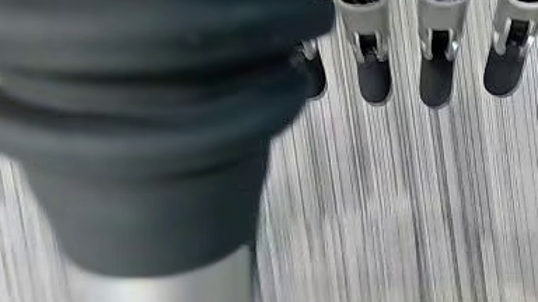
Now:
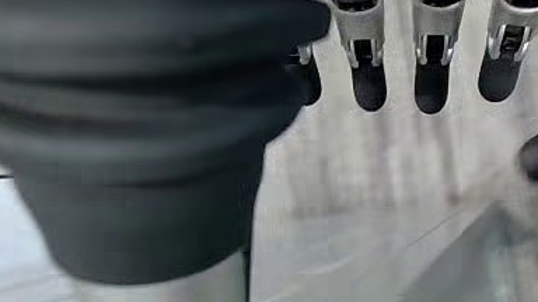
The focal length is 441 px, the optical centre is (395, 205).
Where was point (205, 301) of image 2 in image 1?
on the gripper
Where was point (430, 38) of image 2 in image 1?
on the gripper
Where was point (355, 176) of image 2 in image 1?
out of view
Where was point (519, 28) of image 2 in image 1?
on the gripper
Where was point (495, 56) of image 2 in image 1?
on the gripper
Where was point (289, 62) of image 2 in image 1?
on the gripper
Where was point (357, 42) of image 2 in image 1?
on the gripper
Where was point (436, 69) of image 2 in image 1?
on the gripper
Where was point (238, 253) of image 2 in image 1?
on the gripper
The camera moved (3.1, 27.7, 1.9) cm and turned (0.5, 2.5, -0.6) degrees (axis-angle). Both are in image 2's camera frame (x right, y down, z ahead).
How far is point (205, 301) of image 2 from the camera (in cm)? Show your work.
Same point in image 1: it moves with the camera, so can't triangulate
Depth ≈ 6.3 cm
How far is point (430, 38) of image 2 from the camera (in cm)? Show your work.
Same point in image 1: it moves with the camera, so can't triangulate
Depth ≈ 16.2 cm
